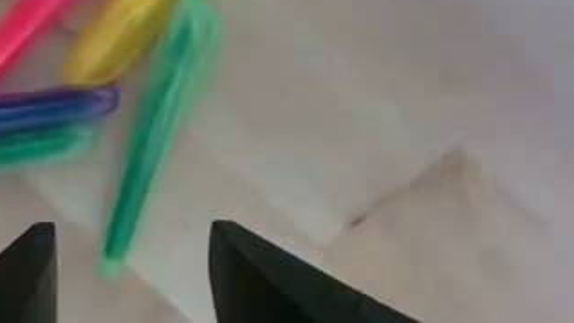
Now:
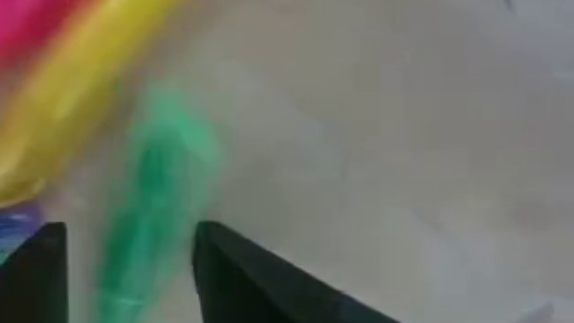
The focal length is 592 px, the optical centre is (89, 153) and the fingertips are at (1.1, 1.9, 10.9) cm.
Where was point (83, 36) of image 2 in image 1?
out of view
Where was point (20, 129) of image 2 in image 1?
[111, 28]
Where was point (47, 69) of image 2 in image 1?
out of view
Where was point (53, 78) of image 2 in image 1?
out of view
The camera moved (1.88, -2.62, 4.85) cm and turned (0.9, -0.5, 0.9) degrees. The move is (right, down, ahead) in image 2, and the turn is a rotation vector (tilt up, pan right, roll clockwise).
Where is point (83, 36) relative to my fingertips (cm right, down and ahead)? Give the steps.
In image 1: out of view, so can't triangulate
Depth ≈ 9.7 cm
Right of the camera = (x - centre x) × depth / focal length = (83 - 89) × 9.7 / 592 = -0.1 cm
Down from the camera = (y - centre y) × depth / focal length = (36 - 153) × 9.7 / 592 = -1.9 cm
Offset = (right, down, depth) - fingertips = (-0.1, -1.9, 9.7) - (1.1, 1.9, 10.9) = (-1.2, -3.8, -1.2) cm
Between the fingers? no
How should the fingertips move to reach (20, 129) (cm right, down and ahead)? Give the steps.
In image 1: (111, 28)
Lens distortion: small
Corrected for the turn = (111, 28) rotated by (-0.9, 0.5, -0.9) degrees = (114, 37)
Shift in x = 114 - 20 = 94 px
Pixels from centre = 114 - 89 = 25 px
Depth = (focal length × move right - pixels from centre × move ahead) / shift = (592 × 1.88 - 25 × 4.85) / 94 = (1112.96 - 121.25) / 94 = 991.71 / 94 = 10.6 cm
Right of the camera = (x - centre x) × depth / focal length = (20 - 89) × 10.6 / 592 = -1.2 cm
Down from the camera = (y - centre y) × depth / focal length = (129 - 153) × 10.6 / 592 = -0.4 cm
Offset = (right, down, depth) - fingertips = (-1.2, -0.4, 10.6) - (1.1, 1.9, 10.9) = (-2.3, -2.3, -0.3) cm
Between the fingers? no
